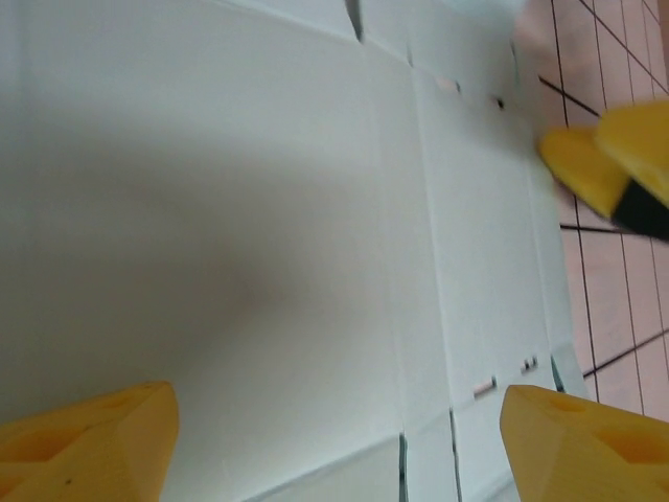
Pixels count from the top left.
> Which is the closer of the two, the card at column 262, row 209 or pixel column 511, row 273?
the card at column 262, row 209
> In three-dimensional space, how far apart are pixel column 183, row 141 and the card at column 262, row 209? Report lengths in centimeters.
about 2.9 cm
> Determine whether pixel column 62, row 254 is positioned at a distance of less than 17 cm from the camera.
yes
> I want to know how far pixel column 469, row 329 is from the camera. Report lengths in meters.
about 0.190 m
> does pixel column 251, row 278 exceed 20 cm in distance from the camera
no
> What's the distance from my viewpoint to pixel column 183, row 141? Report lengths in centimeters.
about 11.2 cm
